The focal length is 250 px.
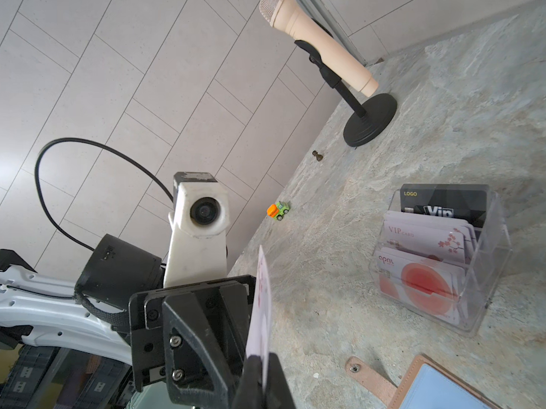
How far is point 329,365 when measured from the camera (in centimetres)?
33.8

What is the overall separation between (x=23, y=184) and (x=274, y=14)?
0.671 m

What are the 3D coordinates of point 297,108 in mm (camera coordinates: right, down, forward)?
(70, -258, 761)

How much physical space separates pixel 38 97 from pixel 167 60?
0.298 metres

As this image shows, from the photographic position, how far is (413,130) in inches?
18.00

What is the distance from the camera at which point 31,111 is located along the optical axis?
558mm

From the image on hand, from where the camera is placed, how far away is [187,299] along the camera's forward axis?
0.165 meters

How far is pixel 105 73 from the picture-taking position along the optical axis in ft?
1.936

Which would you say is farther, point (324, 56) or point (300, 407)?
point (324, 56)

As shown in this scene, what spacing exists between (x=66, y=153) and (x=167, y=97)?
0.913 feet

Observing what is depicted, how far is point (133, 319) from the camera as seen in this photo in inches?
7.08

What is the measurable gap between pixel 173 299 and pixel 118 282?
0.107 m

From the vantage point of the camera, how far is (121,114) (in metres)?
0.620

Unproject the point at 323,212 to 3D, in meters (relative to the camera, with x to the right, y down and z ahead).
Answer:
(0.103, 0.018, 0.529)

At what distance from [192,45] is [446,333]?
725mm

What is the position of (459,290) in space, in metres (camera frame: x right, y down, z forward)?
(0.173, 0.075, 0.237)

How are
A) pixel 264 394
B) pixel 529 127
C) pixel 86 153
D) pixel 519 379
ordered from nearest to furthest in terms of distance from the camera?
1. pixel 264 394
2. pixel 519 379
3. pixel 529 127
4. pixel 86 153

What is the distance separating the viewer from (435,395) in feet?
0.781

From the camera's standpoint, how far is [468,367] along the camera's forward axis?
235 mm

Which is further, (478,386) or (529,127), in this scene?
(529,127)

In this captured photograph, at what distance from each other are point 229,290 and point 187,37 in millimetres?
647

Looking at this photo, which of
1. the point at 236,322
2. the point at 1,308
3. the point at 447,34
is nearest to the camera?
the point at 236,322

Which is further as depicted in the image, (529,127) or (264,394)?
(529,127)
